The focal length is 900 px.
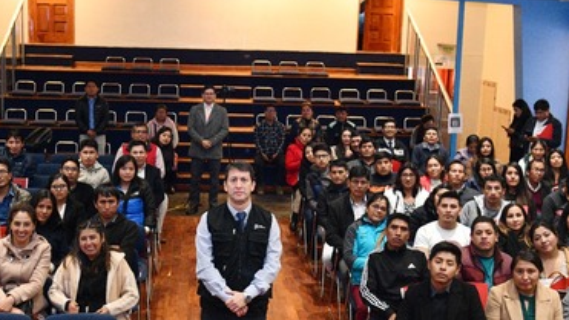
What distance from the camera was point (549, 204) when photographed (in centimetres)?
890

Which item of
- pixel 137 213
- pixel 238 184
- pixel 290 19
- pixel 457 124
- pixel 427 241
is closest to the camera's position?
pixel 238 184

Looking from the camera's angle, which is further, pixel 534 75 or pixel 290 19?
pixel 290 19

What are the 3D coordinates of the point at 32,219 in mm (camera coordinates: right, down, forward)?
(-1852, 440, 6540)

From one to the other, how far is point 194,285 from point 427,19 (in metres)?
9.98

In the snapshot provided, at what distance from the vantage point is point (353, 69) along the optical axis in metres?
17.5

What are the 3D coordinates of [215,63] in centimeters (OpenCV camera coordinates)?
(-135, -188, 1756)

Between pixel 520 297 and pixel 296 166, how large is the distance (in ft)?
19.5

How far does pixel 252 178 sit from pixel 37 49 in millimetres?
12101

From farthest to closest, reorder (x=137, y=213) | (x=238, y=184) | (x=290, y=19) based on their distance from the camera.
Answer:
(x=290, y=19) > (x=137, y=213) > (x=238, y=184)

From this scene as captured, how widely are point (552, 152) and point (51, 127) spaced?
8043 millimetres

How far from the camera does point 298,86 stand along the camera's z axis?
16.1 meters

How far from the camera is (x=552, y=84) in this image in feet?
48.6

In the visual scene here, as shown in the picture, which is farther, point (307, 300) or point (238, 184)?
point (307, 300)

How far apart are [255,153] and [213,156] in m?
1.53

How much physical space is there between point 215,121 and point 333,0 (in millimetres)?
6527

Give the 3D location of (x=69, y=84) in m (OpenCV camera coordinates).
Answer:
(-3.80, -1.33, 15.80)

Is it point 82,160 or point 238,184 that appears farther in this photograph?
point 82,160

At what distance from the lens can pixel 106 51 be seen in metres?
17.4

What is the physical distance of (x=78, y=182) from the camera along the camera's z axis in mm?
8469

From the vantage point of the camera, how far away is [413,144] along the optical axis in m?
13.3

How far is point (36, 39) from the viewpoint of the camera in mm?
17693

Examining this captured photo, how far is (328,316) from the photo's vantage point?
8659mm
